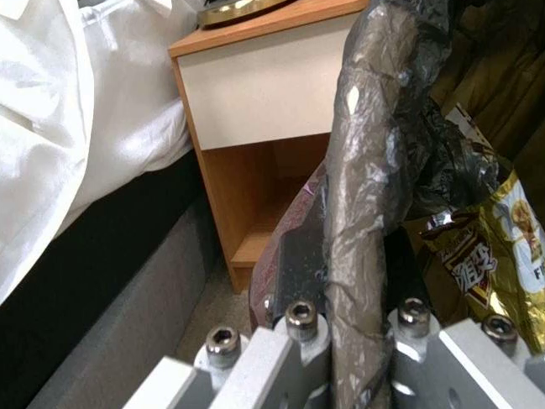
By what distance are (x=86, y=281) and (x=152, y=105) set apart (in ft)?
0.837

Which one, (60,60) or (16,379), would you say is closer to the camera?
(60,60)

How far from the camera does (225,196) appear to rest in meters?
0.899

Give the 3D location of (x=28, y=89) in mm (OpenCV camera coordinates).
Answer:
(-275, -98, 479)

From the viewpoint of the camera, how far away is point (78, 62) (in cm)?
51.5

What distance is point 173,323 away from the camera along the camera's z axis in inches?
34.57

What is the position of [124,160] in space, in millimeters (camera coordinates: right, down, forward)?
(-244, -55, 698)

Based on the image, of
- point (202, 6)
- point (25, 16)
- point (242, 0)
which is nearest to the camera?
point (25, 16)

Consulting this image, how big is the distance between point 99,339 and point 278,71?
0.452m

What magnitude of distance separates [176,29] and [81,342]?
1.471 feet

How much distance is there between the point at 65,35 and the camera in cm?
50.4

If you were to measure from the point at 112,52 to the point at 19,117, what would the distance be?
9.22 inches

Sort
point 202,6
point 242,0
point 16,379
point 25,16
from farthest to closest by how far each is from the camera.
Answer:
point 202,6 > point 242,0 > point 16,379 > point 25,16

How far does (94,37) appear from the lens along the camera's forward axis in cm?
65.0

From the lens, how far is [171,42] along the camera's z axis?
786mm

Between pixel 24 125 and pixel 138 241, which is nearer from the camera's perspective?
pixel 24 125

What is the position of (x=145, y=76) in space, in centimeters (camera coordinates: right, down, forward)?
(-22.5, -17.2, 74.5)

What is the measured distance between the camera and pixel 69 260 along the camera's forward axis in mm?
654

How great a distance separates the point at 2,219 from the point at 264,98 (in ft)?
1.370

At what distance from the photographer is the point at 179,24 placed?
79.5 cm

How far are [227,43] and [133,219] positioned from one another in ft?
0.976

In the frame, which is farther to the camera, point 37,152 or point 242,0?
point 242,0

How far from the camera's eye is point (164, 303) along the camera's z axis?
85.4 centimetres
